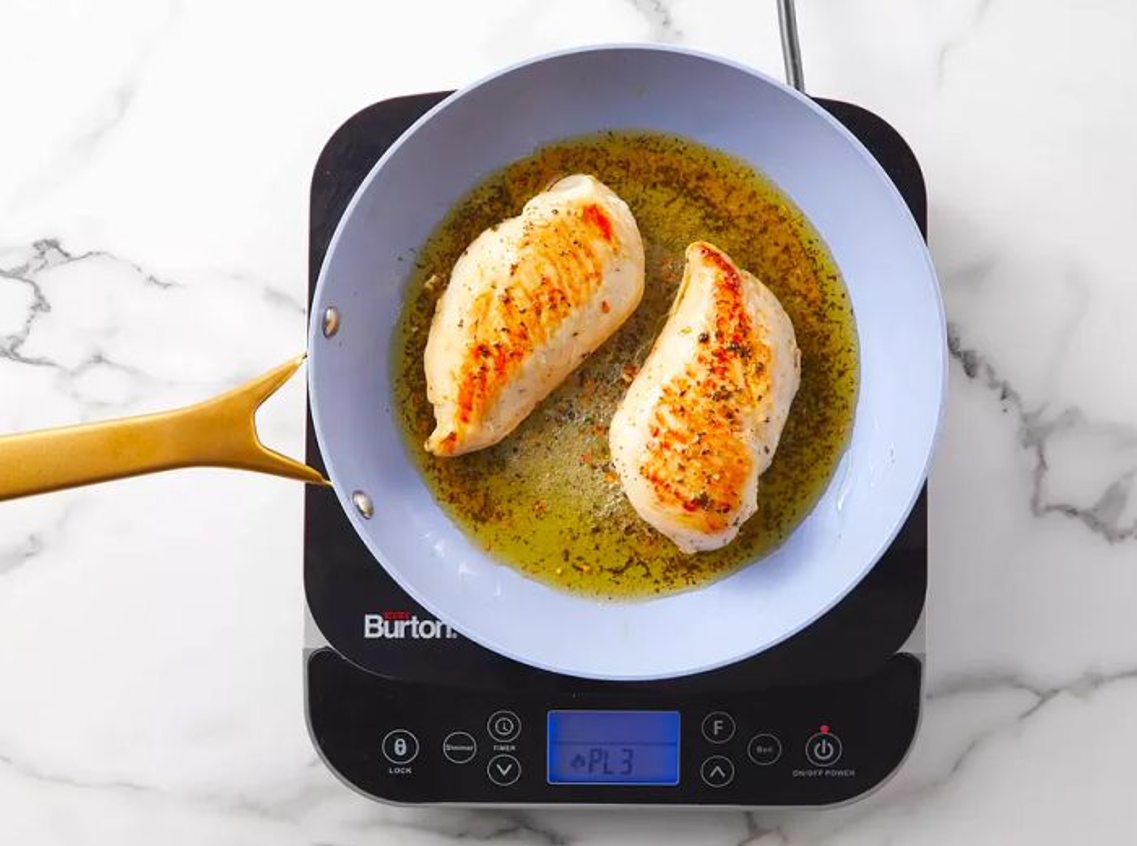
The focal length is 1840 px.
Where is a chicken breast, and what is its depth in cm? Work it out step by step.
Position in the image: (707, 405)
Edges: (678, 544), (733, 262)
Apparent size = sqrt((733 - 678)**2 + (544 - 262)**2) = 287 px
True size ~ 14.3 cm
Depth = focal length * true size / apparent size = 1840 * 14.3 / 287 = 91.7 cm
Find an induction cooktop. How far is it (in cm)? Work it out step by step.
Position in the image: (587, 726)
Edges: (304, 541), (903, 755)
Apparent size = sqrt((903 - 304)**2 + (755 - 541)**2) = 636 px
True size ~ 32.3 cm
Depth = focal length * true size / apparent size = 1840 * 32.3 / 636 = 93.4 cm
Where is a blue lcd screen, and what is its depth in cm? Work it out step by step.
Position in the image: (613, 747)
Edges: (549, 747), (678, 747)
Apparent size = 678 - 549 = 129 px
True size ~ 6.5 cm
Depth = focal length * true size / apparent size = 1840 * 6.5 / 129 = 92.7 cm
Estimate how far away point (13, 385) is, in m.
0.986
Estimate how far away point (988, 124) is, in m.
0.986
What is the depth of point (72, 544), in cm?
98.9
